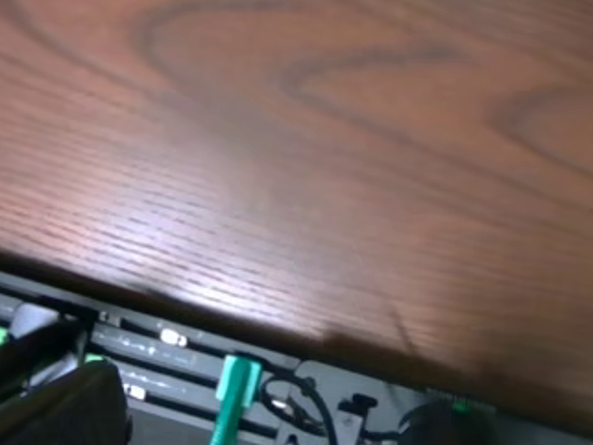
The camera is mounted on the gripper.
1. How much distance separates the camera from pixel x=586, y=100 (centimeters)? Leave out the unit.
34.4
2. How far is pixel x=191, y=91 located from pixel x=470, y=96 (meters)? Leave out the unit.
0.175
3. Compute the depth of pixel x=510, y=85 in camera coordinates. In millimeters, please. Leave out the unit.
352
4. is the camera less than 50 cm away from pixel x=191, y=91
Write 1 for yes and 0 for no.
1
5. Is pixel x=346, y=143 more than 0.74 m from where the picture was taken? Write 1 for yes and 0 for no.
0
